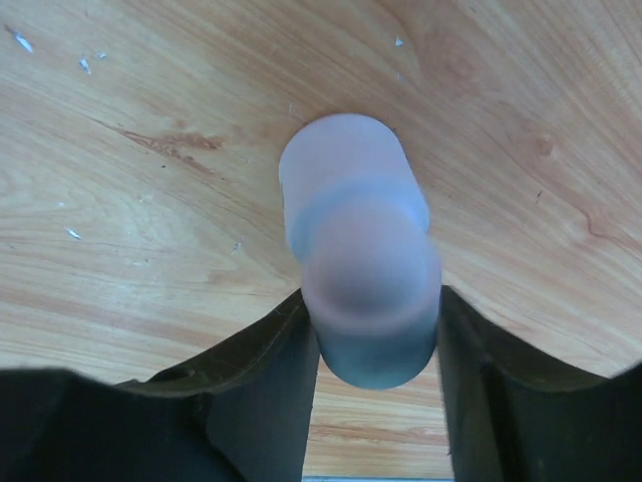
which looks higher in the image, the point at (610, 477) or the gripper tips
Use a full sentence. The gripper tips are higher in the image.
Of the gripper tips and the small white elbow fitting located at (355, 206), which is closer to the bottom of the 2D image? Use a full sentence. The gripper tips are closer to the bottom edge than the small white elbow fitting located at (355, 206).
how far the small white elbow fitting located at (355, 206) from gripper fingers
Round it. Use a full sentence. The Euclidean distance from the gripper fingertips to the small white elbow fitting located at (355, 206) is 5 centimetres.
